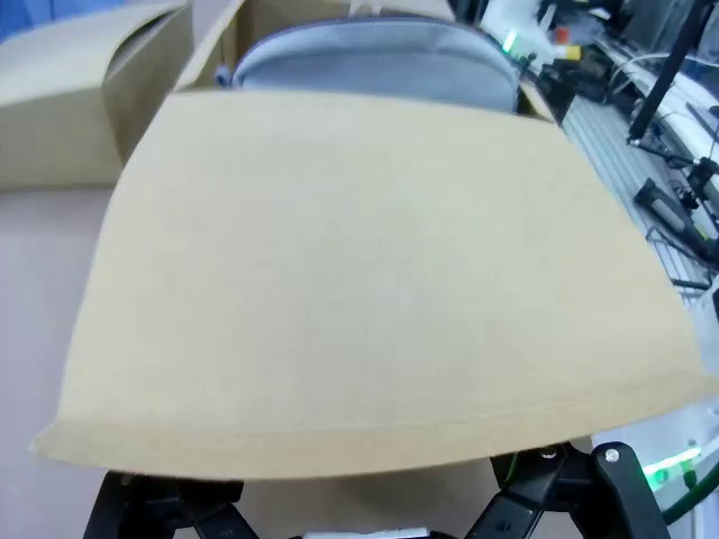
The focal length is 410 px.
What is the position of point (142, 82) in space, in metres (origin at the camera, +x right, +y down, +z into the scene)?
(-0.160, -0.143, 0.248)

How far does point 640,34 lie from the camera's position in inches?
91.83

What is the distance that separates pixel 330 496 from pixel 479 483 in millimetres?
76

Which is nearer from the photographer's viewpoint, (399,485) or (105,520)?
(105,520)

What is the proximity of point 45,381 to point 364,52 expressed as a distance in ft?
0.85

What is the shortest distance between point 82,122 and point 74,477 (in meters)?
0.22

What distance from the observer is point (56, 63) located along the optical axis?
0.21 m

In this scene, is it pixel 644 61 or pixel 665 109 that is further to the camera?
pixel 644 61

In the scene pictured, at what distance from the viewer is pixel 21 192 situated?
0.25m

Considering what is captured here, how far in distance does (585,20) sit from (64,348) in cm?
233.2

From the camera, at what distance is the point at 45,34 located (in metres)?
0.24

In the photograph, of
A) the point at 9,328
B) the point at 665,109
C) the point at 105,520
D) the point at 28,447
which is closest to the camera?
the point at 105,520

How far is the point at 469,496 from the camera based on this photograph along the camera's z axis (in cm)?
18.1

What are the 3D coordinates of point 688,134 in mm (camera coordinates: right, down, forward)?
(680, -292, 609)

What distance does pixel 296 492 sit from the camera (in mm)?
173

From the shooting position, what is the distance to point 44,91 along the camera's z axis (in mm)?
189

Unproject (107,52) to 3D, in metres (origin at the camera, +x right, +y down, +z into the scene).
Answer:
(-0.176, -0.156, 0.215)

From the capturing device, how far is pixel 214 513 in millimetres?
80

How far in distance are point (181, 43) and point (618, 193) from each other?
67.9 centimetres

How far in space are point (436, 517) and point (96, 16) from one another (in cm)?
46.6

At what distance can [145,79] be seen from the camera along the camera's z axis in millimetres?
252

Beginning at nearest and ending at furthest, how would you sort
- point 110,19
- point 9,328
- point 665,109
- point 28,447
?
point 28,447 → point 9,328 → point 110,19 → point 665,109

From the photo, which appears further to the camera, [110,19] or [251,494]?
[110,19]
